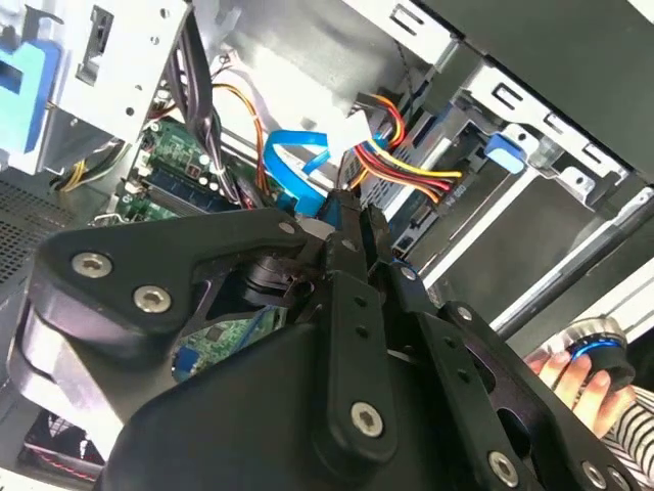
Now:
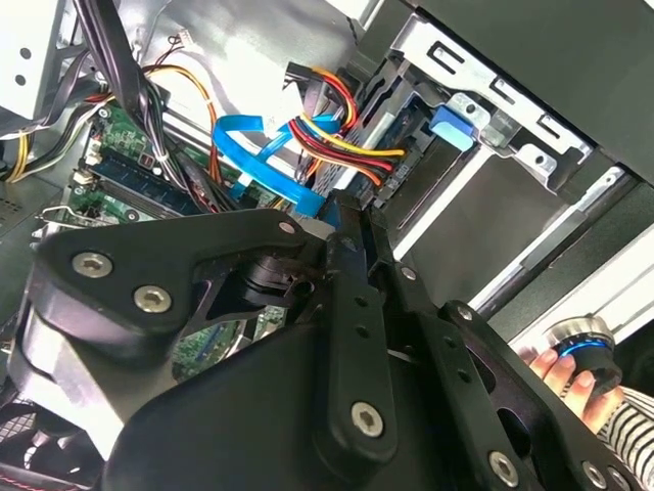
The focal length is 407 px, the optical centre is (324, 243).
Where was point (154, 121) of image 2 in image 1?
[215, 138]
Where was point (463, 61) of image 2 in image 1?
[522, 99]
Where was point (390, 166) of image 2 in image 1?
[448, 185]
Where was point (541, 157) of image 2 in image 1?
[581, 178]
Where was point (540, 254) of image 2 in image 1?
[577, 263]
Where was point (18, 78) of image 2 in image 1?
[129, 110]
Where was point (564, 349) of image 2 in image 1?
[578, 349]
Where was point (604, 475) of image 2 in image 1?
on the gripper
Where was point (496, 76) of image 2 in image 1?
[549, 111]
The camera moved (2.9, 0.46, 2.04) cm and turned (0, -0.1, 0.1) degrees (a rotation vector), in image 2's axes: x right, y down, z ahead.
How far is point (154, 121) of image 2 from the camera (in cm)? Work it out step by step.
In image 1: (215, 138)
Lens distortion: small
Corrected for the turn = (215, 138) rotated by (0, 0.1, -0.1) degrees = (216, 138)
Disparity in x = 216 - 154 = 62 px
Pixels from centre = 216 - 324 = -108 px
Depth = (focal length · move right - pixels from centre · move ahead) / disparity = (407 · 2.9 - (-108) · 2.04) / 62 = (1180.3 - (-220.32)) / 62 = 1400.62 / 62 = 22.6 cm
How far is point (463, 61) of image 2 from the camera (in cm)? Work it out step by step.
In image 1: (522, 99)
Lens distortion: small
Corrected for the turn = (522, 99) rotated by (0, 0.1, -0.1) degrees = (523, 99)
Disparity in x = 523 - 463 = 60 px
Pixels from centre = 523 - 324 = 199 px
Depth = (focal length · move right - pixels from centre · move ahead) / disparity = (407 · 2.9 - 199 · 2.04) / 60 = (1180.3 - 405.96) / 60 = 774.34 / 60 = 12.9 cm
